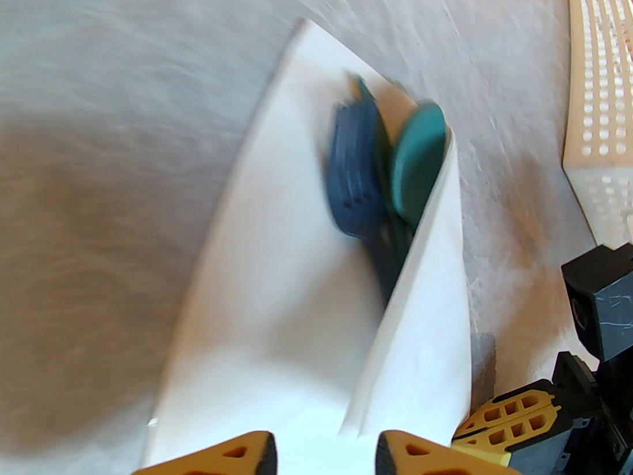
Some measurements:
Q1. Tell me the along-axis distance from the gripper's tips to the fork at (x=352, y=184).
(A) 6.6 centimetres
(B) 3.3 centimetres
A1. (A) 6.6 centimetres

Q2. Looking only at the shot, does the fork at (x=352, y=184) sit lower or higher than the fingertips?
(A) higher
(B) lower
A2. (A) higher

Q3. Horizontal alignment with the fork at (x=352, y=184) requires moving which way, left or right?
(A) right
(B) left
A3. (A) right

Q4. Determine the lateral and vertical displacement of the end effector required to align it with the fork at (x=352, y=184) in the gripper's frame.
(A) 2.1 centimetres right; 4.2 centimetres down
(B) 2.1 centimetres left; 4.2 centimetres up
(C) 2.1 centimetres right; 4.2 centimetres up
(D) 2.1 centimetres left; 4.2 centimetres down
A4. (C) 2.1 centimetres right; 4.2 centimetres up

